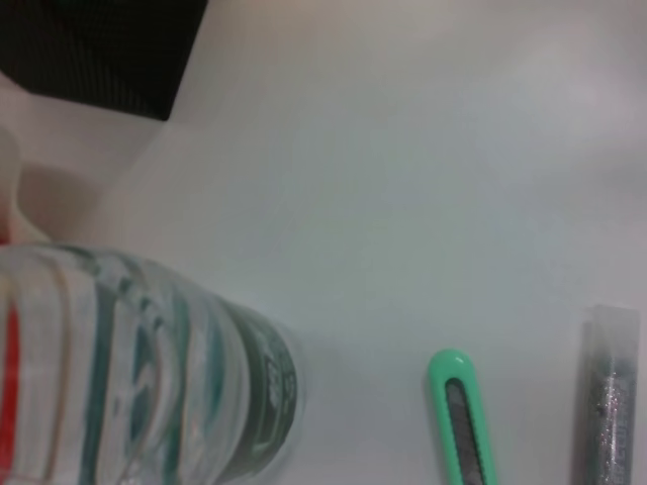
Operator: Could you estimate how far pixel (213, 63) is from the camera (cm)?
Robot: 26.8 cm
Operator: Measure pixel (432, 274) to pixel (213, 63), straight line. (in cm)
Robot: 13.1 cm
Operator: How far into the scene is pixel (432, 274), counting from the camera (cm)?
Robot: 22.8 cm
